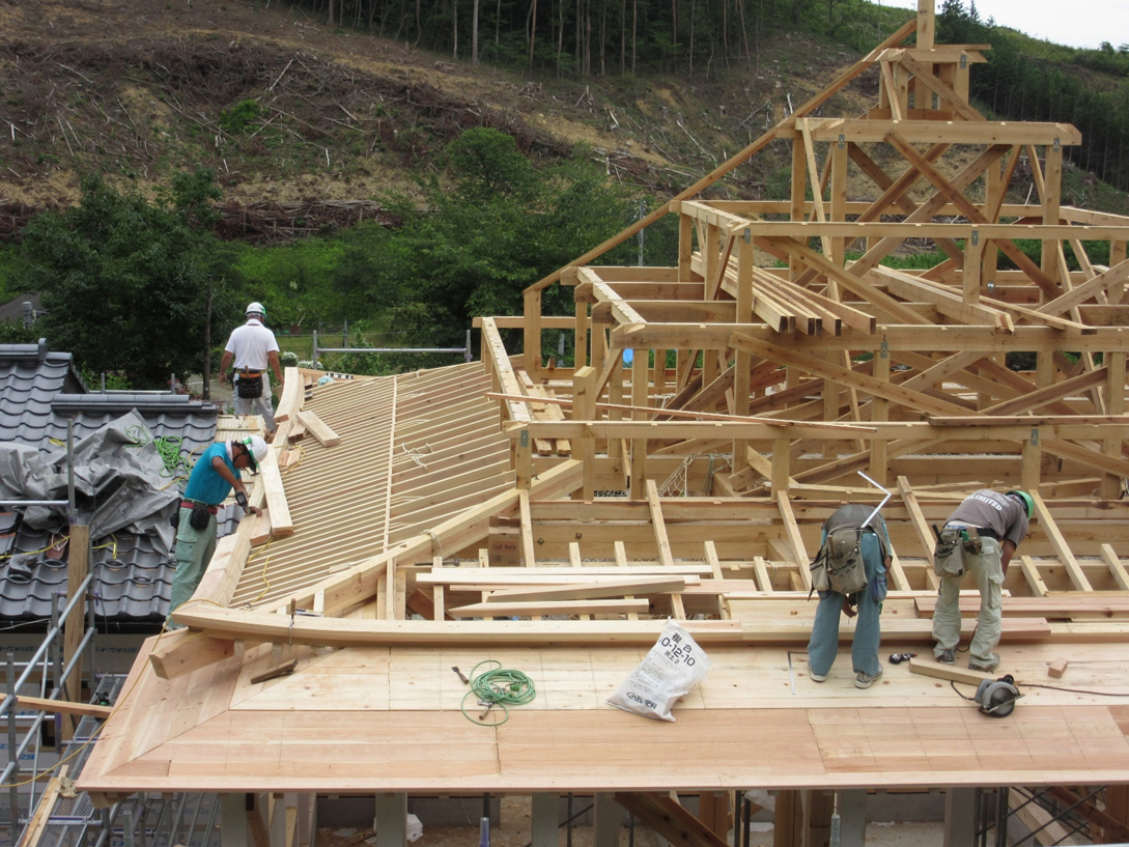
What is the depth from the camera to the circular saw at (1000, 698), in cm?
645.3
